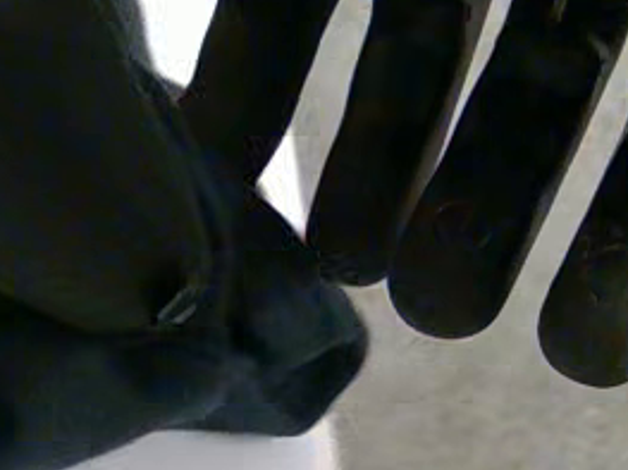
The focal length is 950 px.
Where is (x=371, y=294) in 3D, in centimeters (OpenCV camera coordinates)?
(4.0, 4.2, 66.1)

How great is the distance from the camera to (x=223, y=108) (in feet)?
0.479

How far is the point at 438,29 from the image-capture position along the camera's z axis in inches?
5.74

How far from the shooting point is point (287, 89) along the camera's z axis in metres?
0.149

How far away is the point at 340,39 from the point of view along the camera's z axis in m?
0.570

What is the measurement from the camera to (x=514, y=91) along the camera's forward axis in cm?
13.3

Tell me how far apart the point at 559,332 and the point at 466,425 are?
623 millimetres

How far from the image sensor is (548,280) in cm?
66.4

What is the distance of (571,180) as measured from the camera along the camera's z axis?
62.7cm

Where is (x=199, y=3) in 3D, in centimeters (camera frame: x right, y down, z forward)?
(-5.0, -9.9, 42.3)

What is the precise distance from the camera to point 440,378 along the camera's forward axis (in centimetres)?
70.0

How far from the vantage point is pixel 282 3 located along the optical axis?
0.146 meters

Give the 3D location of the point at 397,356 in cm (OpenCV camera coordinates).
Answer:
(6.1, 9.0, 68.6)
